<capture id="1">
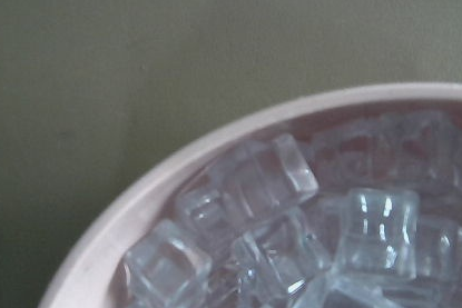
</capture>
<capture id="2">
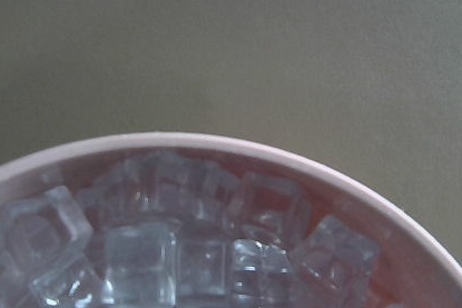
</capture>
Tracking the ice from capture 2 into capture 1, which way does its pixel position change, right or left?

left

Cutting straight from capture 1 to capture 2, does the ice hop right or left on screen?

right

